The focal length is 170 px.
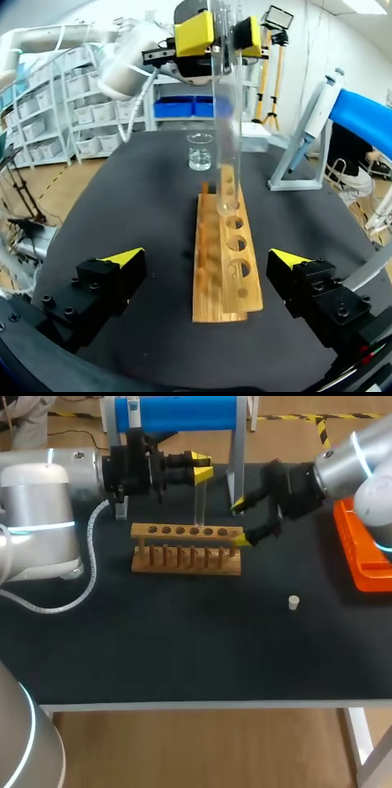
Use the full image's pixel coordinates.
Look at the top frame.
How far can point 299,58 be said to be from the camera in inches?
57.31

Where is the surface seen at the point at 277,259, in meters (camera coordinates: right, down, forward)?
(0.051, 0.041, 0.096)

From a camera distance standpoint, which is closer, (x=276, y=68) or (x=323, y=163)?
(x=323, y=163)

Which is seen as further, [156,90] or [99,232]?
[156,90]

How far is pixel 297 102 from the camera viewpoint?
1.90 metres

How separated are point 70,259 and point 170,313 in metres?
0.20

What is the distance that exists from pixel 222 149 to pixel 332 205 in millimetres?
387

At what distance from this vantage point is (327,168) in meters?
1.22

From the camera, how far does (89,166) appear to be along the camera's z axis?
1.98m

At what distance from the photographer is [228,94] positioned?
89mm

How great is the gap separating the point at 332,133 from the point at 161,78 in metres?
1.73

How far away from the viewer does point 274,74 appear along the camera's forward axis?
1649 mm

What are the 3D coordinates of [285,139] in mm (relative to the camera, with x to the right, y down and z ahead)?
(334, -212, 555)

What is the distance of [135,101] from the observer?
155.9cm

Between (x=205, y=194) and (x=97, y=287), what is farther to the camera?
(x=205, y=194)

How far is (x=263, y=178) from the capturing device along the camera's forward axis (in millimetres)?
417

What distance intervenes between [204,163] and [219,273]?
0.946 feet
